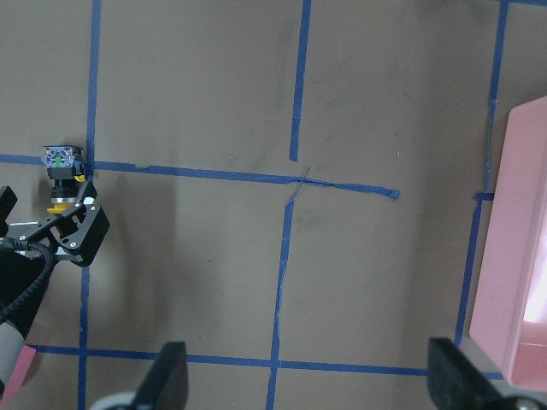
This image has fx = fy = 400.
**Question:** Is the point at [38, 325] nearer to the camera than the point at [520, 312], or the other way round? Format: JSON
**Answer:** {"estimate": "point at [520, 312]"}

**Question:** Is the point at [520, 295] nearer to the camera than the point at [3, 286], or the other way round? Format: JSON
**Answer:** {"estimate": "point at [3, 286]"}

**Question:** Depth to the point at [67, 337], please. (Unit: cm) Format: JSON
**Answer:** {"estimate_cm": 49.8}

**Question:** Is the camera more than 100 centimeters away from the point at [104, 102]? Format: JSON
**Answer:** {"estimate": false}

